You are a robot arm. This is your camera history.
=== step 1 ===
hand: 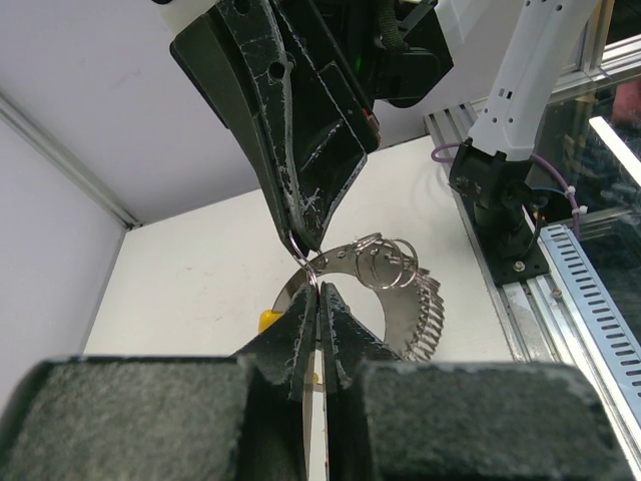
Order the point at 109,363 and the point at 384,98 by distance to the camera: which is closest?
The point at 109,363.
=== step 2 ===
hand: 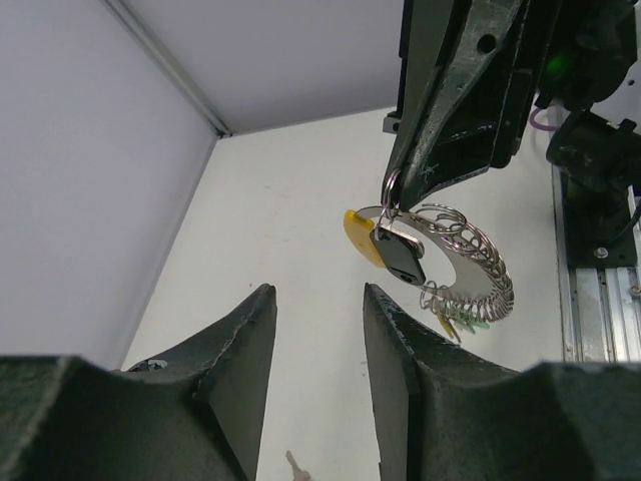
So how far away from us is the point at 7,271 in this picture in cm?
Around 59.3 cm.
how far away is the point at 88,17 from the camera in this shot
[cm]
Around 71.0 cm.
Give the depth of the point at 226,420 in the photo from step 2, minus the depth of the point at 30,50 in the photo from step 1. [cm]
-57.8 cm.
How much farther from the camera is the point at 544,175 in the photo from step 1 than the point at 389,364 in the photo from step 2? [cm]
50.1 cm.
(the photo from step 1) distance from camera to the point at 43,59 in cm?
Around 66.4 cm.
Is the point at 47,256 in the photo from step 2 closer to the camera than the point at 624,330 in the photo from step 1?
No.
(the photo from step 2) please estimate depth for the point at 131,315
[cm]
Around 76.9 cm.
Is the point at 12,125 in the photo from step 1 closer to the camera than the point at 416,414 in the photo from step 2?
No.
